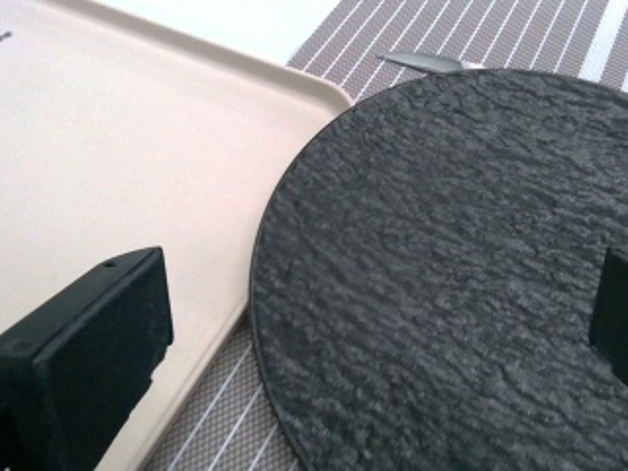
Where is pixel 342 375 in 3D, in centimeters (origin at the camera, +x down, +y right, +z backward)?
(4.8, 1.0, -14.6)

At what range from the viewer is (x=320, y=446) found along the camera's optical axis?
0.436 ft

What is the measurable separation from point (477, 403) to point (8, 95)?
29.6 cm

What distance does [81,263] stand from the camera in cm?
19.9

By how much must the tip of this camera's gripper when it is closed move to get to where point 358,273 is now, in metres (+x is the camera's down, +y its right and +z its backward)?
(0.008, 0.002, -0.054)

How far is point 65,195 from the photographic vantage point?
8.61 inches

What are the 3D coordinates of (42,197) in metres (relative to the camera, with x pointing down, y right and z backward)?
(-0.019, -0.135, -0.220)

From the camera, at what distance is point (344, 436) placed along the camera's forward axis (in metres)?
0.14

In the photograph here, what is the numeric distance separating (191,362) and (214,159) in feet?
0.33

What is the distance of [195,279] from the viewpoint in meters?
0.19

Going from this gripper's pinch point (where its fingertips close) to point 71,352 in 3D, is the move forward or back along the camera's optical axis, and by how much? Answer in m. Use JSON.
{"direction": "back", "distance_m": 0.048}

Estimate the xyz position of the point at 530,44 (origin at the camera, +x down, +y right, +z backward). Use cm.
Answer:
(-11.2, 12.7, -24.2)

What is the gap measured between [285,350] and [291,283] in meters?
0.03

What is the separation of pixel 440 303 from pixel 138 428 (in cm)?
12.3

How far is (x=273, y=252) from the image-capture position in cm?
16.6

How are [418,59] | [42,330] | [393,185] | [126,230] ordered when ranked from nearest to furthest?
[42,330], [393,185], [126,230], [418,59]

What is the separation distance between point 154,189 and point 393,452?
0.16 m

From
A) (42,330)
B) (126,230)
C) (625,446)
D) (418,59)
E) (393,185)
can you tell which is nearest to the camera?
(42,330)

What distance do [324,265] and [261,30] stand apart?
178mm

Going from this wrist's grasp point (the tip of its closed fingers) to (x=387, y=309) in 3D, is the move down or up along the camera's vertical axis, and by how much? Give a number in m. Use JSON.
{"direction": "down", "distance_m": 0.021}

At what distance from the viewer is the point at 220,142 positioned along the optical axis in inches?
8.89

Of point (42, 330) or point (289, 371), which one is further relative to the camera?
point (289, 371)

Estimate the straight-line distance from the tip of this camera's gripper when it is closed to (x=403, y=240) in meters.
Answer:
0.07

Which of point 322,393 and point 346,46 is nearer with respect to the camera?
point 322,393

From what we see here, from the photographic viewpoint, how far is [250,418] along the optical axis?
161 mm

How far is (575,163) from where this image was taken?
182 mm

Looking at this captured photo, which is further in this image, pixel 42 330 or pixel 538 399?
pixel 538 399
